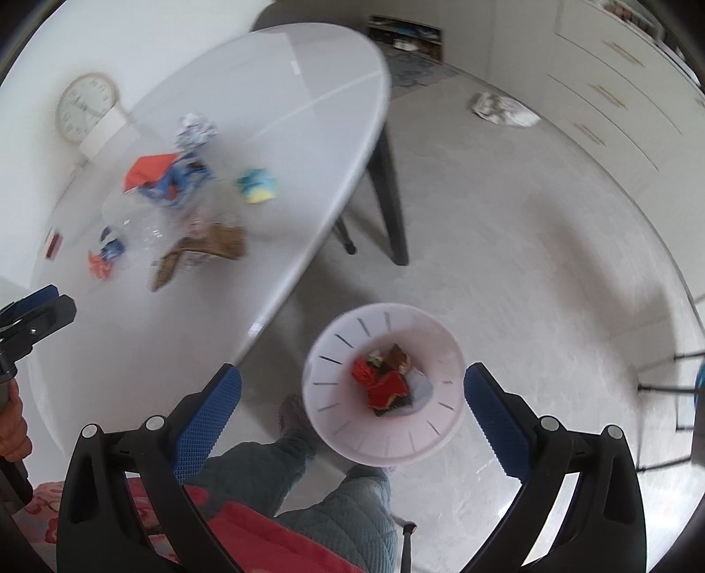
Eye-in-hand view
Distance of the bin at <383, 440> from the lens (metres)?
0.430 m
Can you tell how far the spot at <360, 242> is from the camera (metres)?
1.040 m
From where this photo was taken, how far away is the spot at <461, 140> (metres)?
1.130 m
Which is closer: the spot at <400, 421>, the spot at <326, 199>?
The spot at <326, 199>
